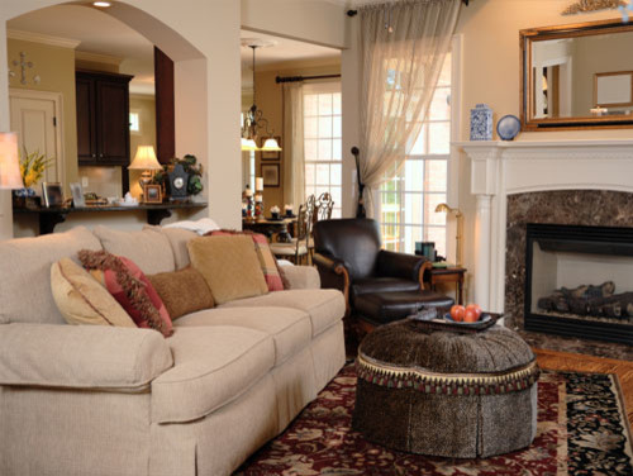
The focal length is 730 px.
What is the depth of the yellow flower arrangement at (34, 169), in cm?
439.8
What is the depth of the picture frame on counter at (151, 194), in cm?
544.1
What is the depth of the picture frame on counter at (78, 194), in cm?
466.0
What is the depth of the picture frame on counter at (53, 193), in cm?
454.3
